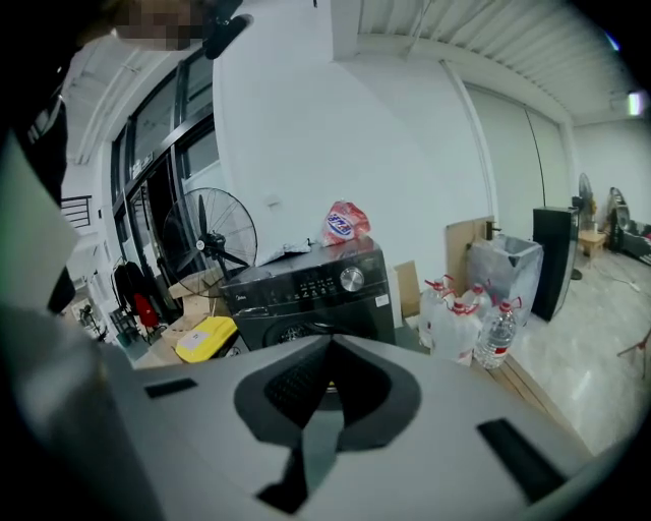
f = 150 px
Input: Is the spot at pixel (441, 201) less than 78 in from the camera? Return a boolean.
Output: true
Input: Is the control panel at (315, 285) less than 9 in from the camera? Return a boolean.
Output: false
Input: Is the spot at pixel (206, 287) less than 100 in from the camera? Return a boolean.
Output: true
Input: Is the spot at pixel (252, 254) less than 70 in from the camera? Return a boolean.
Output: true
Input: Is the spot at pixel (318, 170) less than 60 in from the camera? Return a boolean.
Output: true
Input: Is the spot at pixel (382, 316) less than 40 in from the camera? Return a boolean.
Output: true
